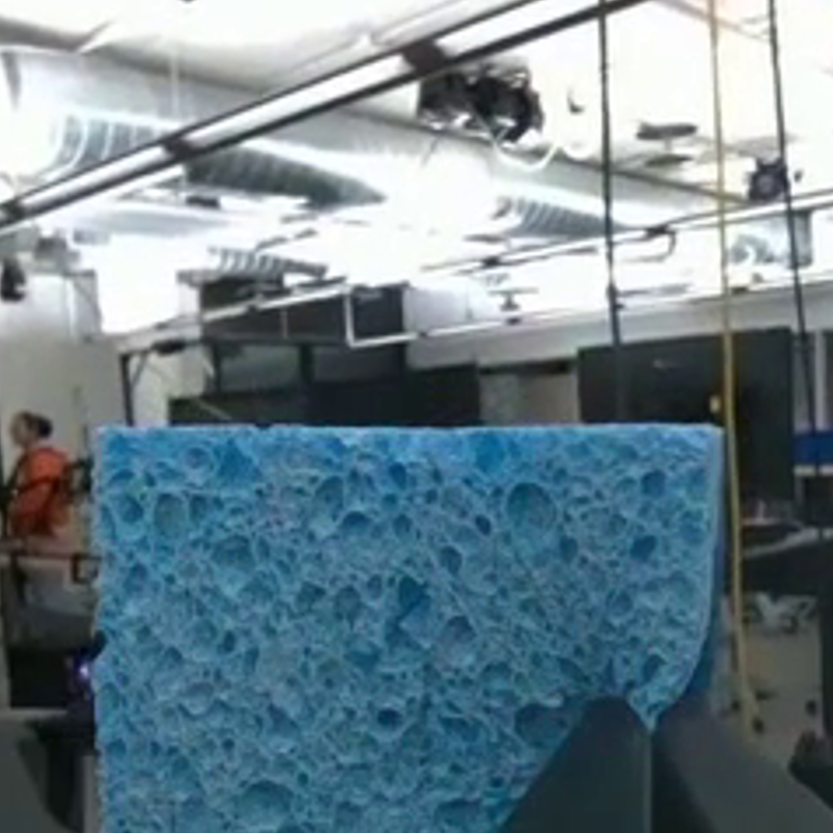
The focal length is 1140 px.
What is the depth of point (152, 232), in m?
5.306
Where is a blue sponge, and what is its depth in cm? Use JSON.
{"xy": [383, 593], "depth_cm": 11.0}
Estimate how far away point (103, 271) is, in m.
5.326
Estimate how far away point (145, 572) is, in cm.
11.5
